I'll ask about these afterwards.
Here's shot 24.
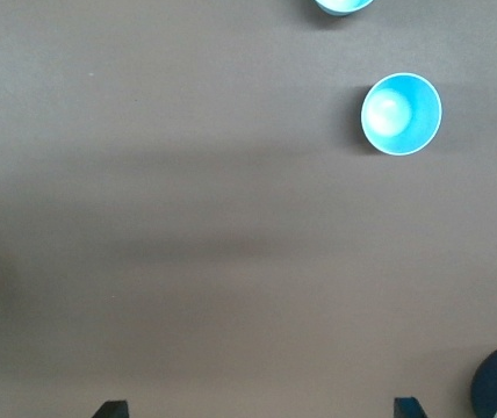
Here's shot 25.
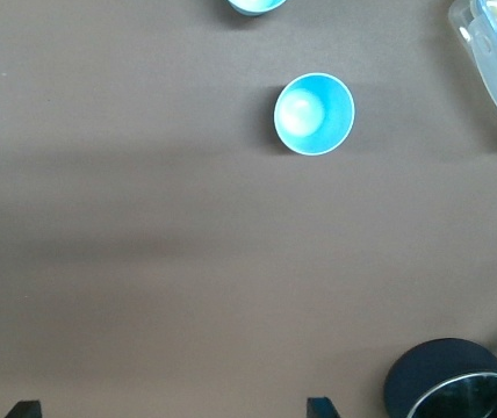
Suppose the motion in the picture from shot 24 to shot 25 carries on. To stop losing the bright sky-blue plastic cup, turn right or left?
left

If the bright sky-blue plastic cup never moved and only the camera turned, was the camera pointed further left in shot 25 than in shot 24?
no

